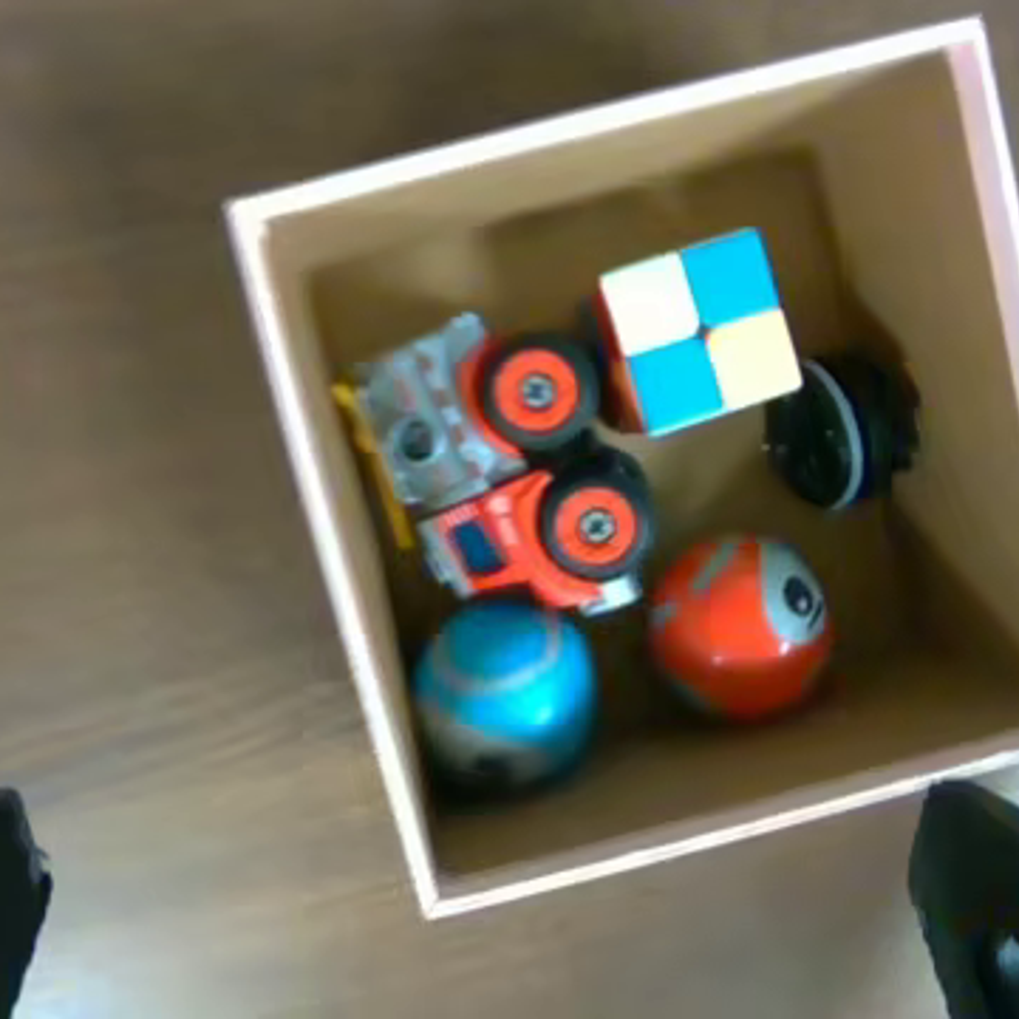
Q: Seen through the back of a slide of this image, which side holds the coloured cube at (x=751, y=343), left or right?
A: left
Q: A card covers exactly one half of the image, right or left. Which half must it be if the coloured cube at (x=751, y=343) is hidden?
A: right
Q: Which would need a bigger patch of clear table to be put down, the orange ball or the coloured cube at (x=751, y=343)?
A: the orange ball
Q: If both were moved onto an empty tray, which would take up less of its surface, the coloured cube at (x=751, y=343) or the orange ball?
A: the coloured cube
